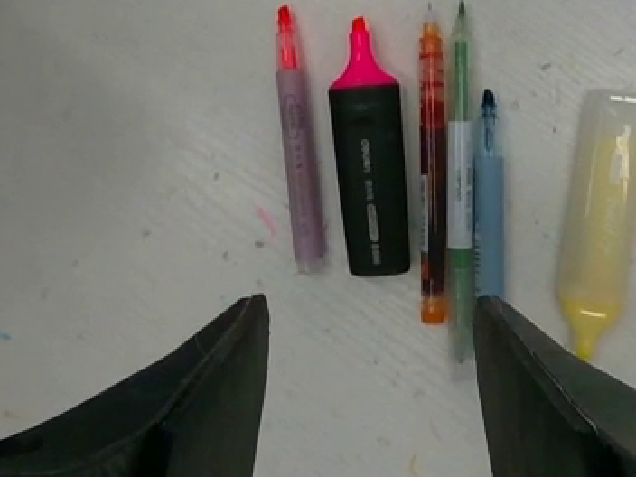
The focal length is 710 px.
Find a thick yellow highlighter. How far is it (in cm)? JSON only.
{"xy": [617, 118], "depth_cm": 26.5}
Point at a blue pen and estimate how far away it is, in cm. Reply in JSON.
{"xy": [488, 163], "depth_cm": 26.7}
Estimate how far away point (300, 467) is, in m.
0.294
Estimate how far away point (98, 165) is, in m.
0.302
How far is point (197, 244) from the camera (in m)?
0.296
